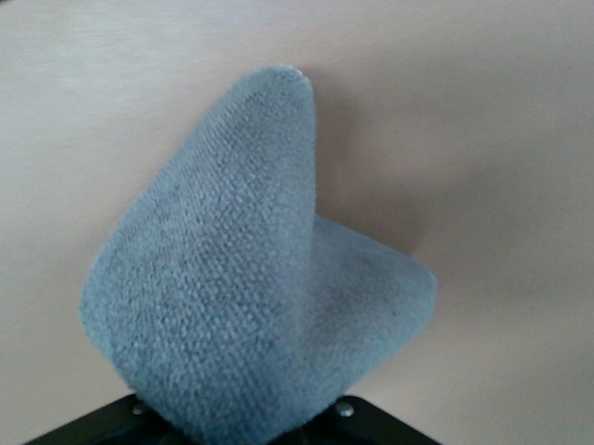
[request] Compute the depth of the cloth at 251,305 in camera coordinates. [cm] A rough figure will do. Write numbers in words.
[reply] Eleven centimetres
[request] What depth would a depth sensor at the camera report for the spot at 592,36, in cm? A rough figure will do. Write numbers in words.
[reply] Nineteen centimetres
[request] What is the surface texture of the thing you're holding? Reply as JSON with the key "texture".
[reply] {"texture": "fine woven or ribbed"}
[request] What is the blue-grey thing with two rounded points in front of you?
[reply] It looks like a folded piece of cloth.
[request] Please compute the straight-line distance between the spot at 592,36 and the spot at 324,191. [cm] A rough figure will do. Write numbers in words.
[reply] Fourteen centimetres
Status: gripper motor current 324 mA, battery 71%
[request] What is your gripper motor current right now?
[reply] 324 mA
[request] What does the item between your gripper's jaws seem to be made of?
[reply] It seems to be made of soft fabric.
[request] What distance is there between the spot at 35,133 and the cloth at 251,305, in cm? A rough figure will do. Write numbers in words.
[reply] Fifteen centimetres
